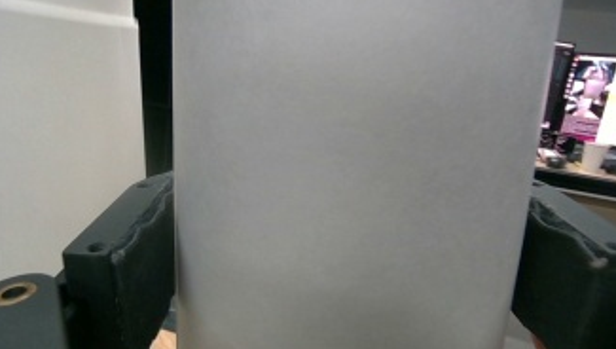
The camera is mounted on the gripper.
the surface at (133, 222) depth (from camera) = 7.2 cm
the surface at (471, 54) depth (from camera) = 5.4 cm
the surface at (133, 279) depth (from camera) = 6.8 cm
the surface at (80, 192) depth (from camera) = 14.1 cm
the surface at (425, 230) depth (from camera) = 5.9 cm
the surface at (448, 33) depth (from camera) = 5.2 cm
